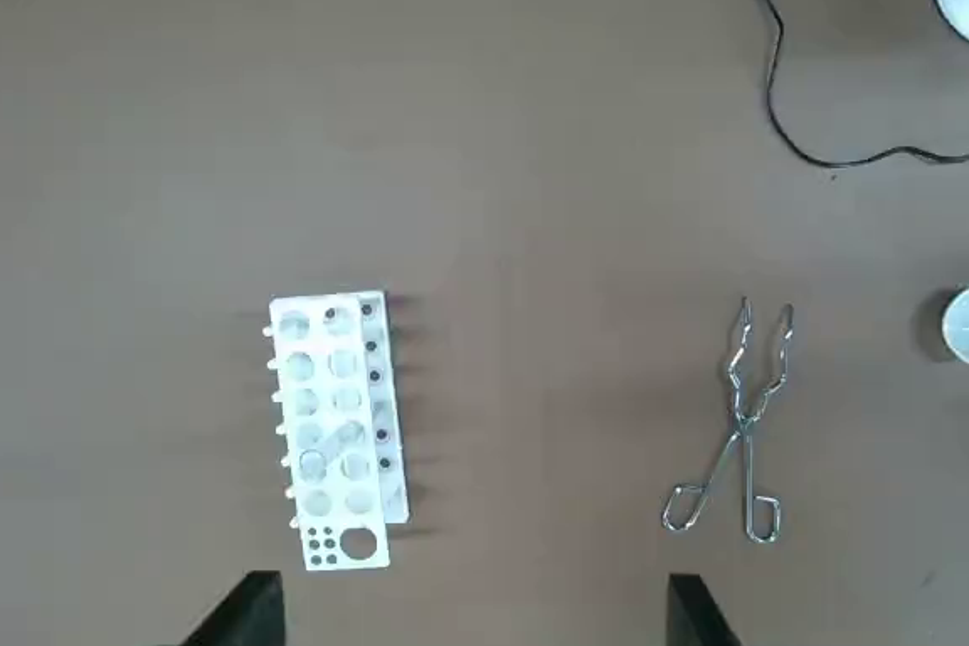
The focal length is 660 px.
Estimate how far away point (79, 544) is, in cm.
64.1
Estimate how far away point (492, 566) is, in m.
0.638
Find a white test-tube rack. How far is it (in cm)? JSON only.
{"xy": [337, 429], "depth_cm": 51.6}
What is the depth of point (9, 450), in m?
0.624
